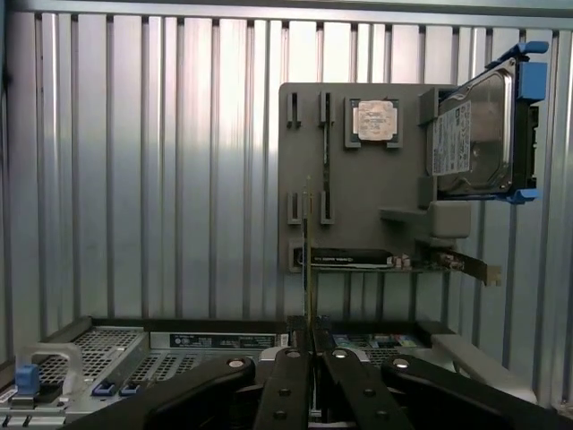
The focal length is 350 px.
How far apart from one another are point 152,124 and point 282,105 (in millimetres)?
151

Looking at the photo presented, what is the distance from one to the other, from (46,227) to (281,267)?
277 millimetres

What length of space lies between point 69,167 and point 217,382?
402 millimetres

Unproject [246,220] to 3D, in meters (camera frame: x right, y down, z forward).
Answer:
(-0.045, 0.002, 0.410)

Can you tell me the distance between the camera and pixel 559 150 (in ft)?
1.378

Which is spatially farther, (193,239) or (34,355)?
(193,239)

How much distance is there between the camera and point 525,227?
42.2 centimetres

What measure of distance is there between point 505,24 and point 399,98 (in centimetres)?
16.3

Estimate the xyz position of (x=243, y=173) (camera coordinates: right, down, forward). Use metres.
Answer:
(-0.048, -0.053, 0.408)

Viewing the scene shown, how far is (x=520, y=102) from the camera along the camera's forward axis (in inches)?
10.20

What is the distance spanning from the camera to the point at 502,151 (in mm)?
267

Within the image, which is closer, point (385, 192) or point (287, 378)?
point (287, 378)

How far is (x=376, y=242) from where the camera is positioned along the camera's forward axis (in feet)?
1.332

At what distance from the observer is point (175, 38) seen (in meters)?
0.399

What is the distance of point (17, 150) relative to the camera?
40.0cm

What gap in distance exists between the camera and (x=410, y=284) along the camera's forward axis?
0.420 m

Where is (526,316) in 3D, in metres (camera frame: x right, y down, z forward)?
(0.295, 0.119, 0.426)

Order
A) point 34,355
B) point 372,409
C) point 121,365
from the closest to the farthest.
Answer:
1. point 372,409
2. point 34,355
3. point 121,365

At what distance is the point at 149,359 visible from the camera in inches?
14.52

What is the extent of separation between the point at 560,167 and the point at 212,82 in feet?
1.400

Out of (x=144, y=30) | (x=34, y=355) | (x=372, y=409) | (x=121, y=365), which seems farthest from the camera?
(x=144, y=30)

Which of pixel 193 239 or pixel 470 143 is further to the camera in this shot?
pixel 193 239

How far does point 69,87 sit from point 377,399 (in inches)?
18.06
